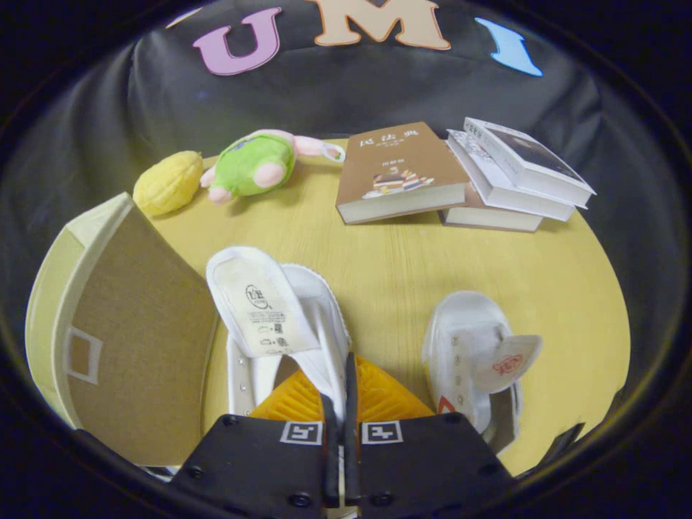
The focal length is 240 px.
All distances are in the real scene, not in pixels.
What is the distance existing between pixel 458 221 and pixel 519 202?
0.337 feet

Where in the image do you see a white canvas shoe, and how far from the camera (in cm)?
[281,316], 10.5 cm

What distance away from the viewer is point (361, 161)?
353 millimetres

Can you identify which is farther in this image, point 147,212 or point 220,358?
point 147,212

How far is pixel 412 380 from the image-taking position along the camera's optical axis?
191mm

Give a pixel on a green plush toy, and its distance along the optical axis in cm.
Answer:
(252,165), 29.7 cm

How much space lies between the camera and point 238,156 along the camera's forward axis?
29.4 centimetres

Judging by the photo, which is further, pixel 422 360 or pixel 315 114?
pixel 315 114

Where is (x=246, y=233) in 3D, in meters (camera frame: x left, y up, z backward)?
(0.146, 0.044, -0.325)

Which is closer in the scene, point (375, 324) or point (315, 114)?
point (375, 324)

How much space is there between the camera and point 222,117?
1.812 ft

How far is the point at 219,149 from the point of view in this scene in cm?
65.8

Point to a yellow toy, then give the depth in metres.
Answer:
(168, 182), 0.324 metres

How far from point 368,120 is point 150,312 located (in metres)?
0.720

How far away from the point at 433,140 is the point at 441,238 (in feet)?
0.678

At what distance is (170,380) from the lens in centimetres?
13.7

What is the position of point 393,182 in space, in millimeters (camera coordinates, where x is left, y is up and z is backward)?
(-61, 115, -287)

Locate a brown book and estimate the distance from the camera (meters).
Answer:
[400, 173], 0.295 meters

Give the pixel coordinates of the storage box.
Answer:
[94, 316]

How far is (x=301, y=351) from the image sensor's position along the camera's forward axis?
111 mm

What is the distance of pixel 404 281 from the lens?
25.9 centimetres

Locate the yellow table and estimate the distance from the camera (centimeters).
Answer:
(396, 267), 27.1 centimeters

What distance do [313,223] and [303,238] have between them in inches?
1.28
